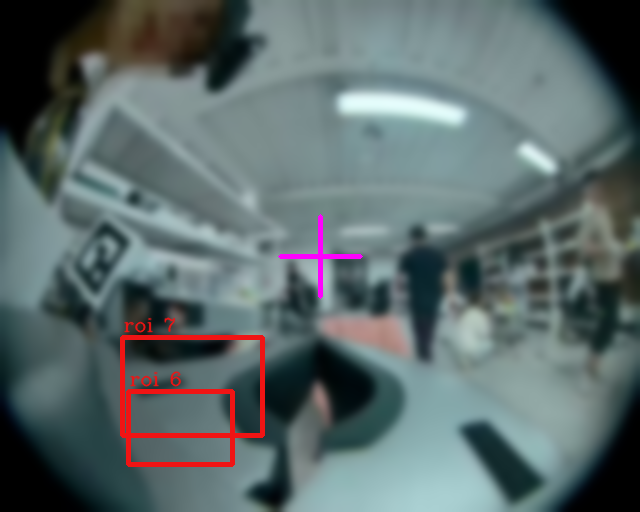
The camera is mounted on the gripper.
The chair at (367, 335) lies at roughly 110 cm from the camera.
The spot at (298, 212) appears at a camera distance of 356 cm.
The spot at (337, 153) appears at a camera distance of 182 cm.
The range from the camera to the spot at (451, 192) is 225 cm.
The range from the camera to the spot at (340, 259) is 585 cm.
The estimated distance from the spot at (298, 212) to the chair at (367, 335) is 317 cm.
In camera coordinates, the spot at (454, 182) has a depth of 211 cm.
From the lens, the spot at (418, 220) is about 395 cm away.
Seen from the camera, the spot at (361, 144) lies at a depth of 164 cm.
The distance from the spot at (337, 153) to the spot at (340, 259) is 432 cm.
